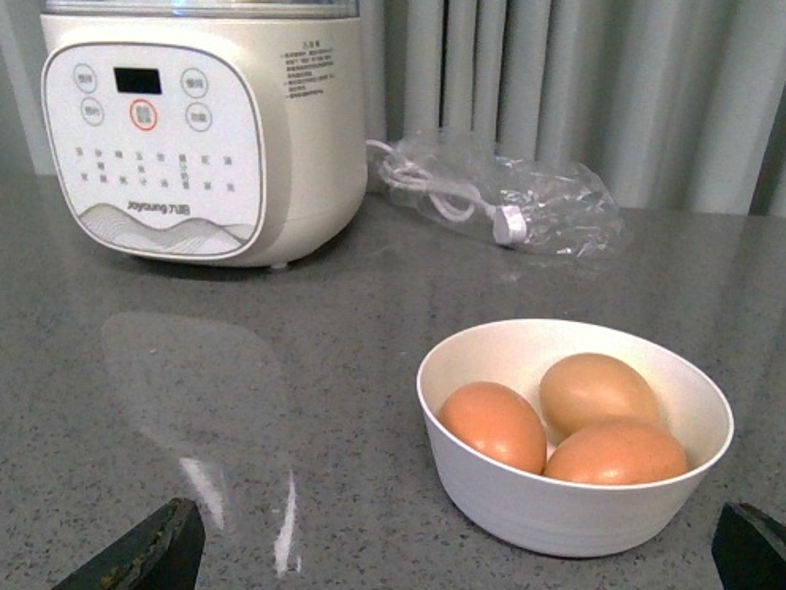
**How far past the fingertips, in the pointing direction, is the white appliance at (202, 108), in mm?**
I'd say 327 mm.

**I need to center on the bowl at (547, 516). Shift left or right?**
right

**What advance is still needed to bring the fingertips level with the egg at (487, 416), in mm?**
Close to 122 mm.

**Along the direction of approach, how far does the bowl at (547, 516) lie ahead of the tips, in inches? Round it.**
About 3 in along the axis.

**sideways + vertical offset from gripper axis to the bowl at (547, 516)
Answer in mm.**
Shift 42 mm to the right and 74 mm down.

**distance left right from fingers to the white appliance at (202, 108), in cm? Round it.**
12 cm to the left, roughly.

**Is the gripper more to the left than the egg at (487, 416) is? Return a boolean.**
true

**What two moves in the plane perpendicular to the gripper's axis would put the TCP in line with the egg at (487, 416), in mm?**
To line the gripper up with the egg at (487, 416) in its own frame, it should move 26 mm to the right and 61 mm down.

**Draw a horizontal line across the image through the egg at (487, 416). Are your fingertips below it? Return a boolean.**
True.

